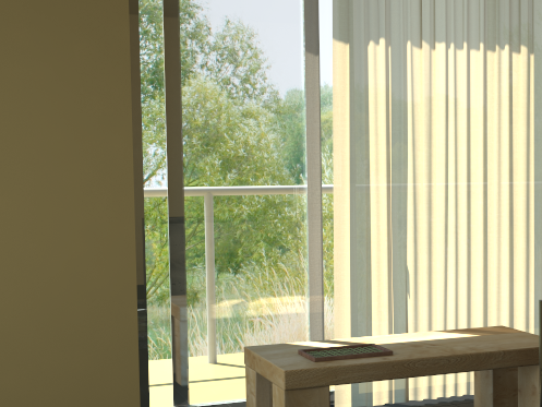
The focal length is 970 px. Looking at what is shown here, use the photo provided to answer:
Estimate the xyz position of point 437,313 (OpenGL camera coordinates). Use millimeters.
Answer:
(759, -502, -4344)

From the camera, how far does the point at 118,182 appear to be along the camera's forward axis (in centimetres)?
397

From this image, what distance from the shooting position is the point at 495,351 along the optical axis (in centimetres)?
339

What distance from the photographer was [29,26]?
3864mm

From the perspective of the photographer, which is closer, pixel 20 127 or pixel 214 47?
pixel 20 127

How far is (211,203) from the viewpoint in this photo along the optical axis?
4.24 metres

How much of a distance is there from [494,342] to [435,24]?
1.51m

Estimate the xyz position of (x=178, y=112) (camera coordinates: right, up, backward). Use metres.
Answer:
(-0.39, 0.38, -4.20)

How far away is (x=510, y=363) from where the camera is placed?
3.41 meters

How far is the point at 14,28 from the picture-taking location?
3.85 meters

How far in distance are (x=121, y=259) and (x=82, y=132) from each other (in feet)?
1.71

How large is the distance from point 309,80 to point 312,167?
0.39m

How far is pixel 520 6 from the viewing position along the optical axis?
14.5 feet

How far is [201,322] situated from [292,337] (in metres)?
0.42

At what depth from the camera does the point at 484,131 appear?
4.38 metres

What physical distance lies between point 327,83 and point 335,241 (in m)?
0.74

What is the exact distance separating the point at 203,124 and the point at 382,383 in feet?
4.52

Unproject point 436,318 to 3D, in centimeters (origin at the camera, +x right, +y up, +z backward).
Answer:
(75, -52, -431)

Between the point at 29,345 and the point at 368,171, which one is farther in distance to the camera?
the point at 368,171

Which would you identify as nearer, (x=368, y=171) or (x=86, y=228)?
(x=86, y=228)

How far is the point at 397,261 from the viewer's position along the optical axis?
4267 millimetres
